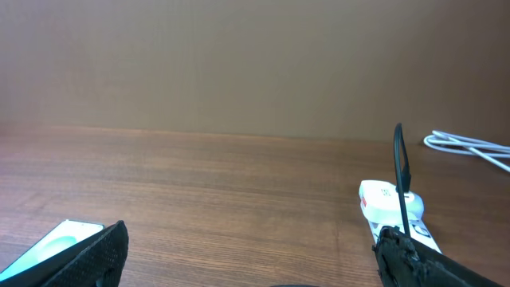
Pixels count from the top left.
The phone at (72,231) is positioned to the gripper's left.
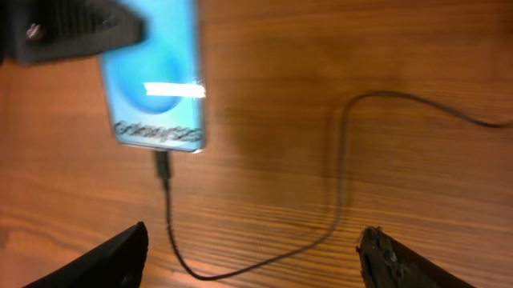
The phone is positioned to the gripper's left.
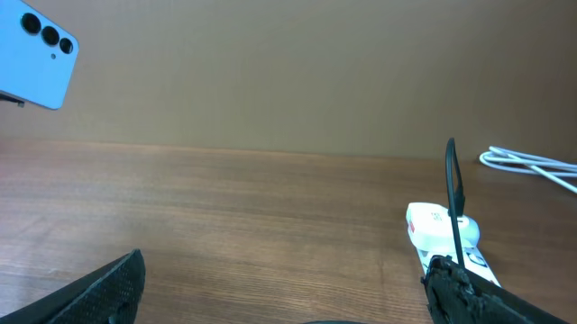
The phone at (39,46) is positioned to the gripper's left.
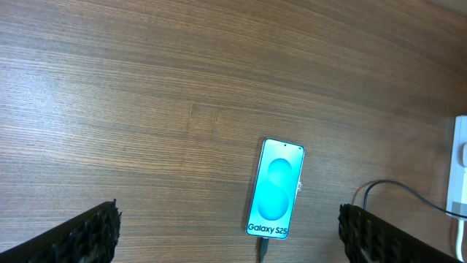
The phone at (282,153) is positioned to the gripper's right.
